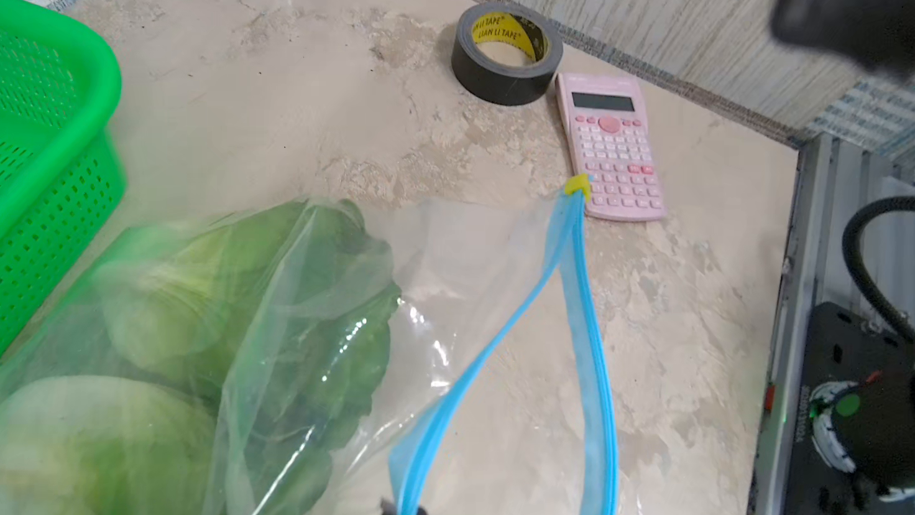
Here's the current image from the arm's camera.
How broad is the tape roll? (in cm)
10.1 centimetres.
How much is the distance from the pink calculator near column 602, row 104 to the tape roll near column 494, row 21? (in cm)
13.7 centimetres.
